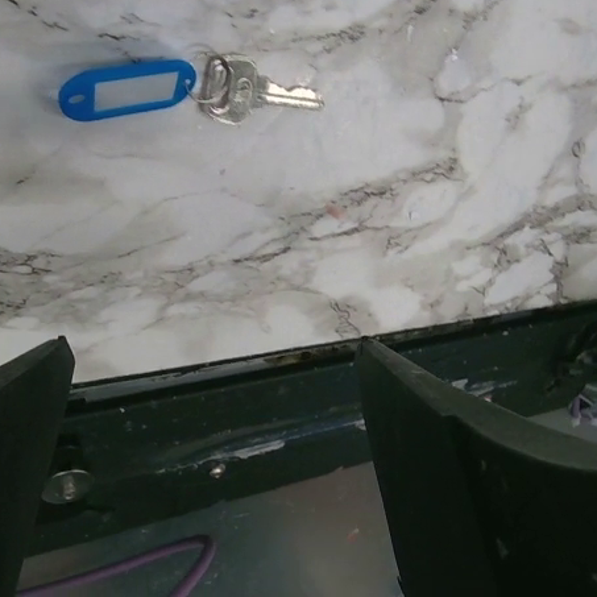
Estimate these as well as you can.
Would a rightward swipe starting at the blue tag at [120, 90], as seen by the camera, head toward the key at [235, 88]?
yes
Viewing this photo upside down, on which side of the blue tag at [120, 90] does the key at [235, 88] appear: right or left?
left
